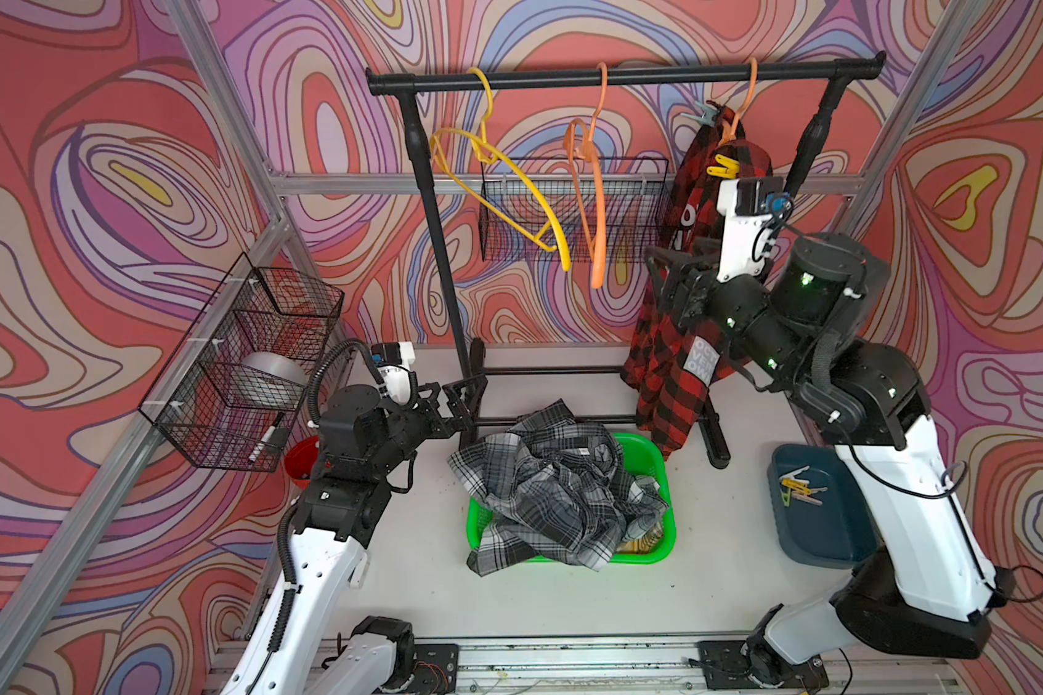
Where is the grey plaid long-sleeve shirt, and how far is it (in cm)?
(555, 487), 76.9 cm
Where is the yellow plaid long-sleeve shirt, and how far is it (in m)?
(636, 546), 0.838 m
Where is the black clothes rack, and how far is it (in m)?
(404, 84), 0.578 m
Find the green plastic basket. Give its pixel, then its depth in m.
(644, 456), 0.922 m
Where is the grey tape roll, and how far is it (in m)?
(266, 375), 0.701 m
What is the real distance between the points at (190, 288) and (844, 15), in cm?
114.1
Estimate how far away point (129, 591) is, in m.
0.606
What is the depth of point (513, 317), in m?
1.206
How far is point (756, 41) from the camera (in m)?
0.758
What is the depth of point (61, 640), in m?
0.524
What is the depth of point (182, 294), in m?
0.704
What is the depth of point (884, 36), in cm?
74.7
